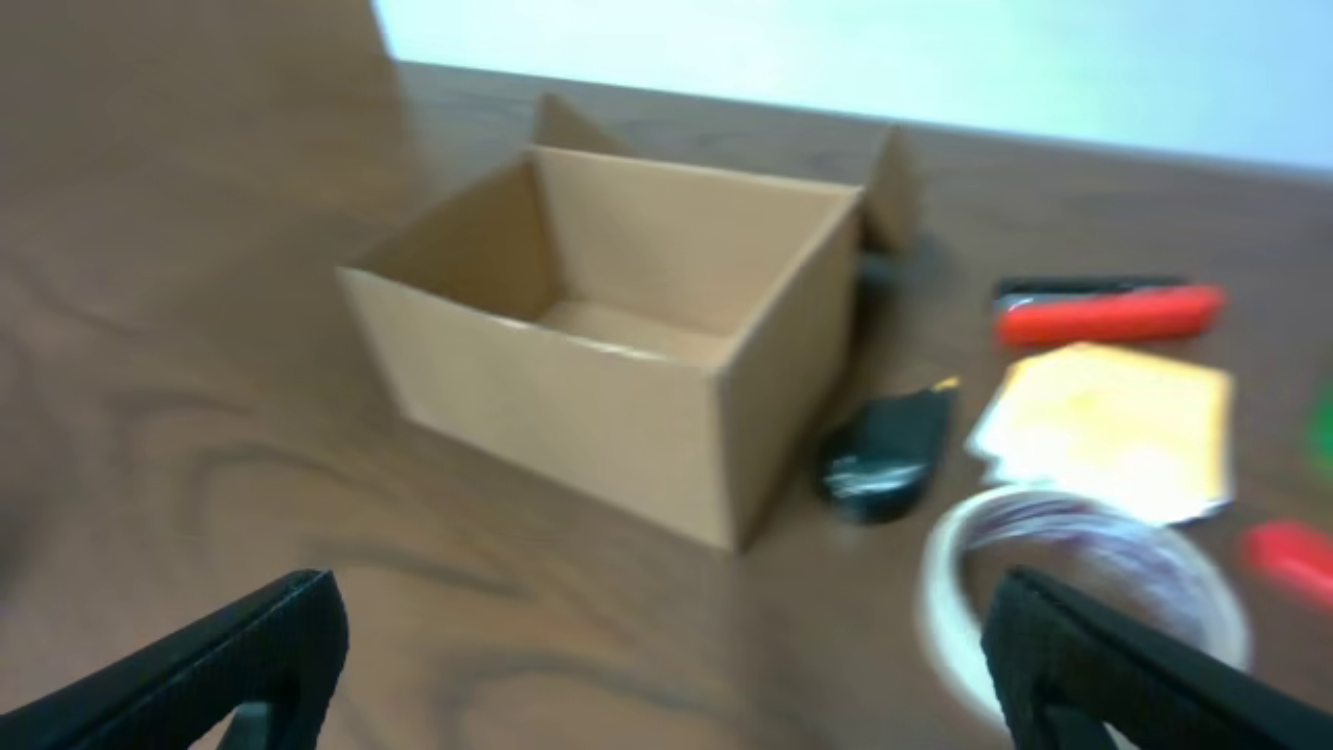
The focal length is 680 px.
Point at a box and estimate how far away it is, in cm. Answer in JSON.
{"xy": [605, 309], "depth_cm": 42.4}
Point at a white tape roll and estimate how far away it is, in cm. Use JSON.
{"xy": [1136, 548], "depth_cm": 24.5}
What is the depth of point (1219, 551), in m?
0.254
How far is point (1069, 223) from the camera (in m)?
0.440
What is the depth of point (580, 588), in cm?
27.3
